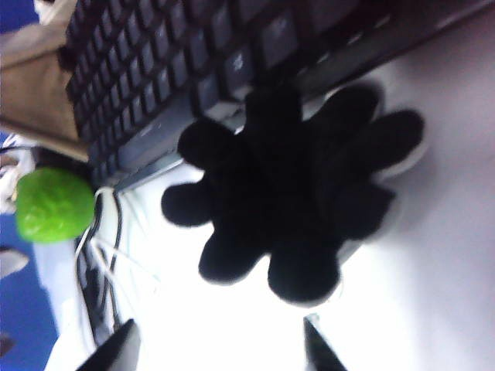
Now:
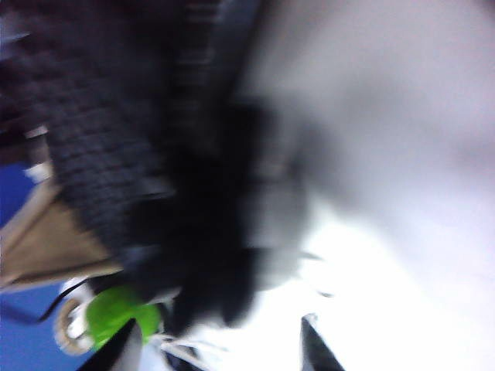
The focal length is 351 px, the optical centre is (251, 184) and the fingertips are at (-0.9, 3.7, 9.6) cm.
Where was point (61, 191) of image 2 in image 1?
[66, 45]
